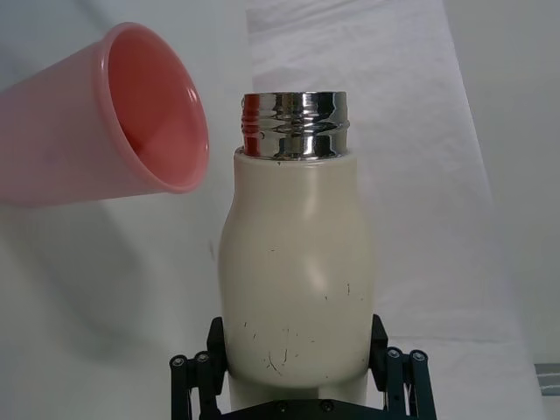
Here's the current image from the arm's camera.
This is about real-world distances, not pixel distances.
The estimated distance from point x=144, y=130 to point x=291, y=227 is 0.10 metres.
Seen from the camera, point x=291, y=227 lies at a depth of 0.12 metres.
Point x=206, y=49 and point x=199, y=86 are 0.07 metres apart.
The estimated depth of point x=144, y=130 from the camera is 0.17 metres.
Measured from the camera, the farther of point x=206, y=49 and point x=19, y=290 is point x=206, y=49.
In this image, the depth of point x=306, y=381 is roughly 0.13 metres.
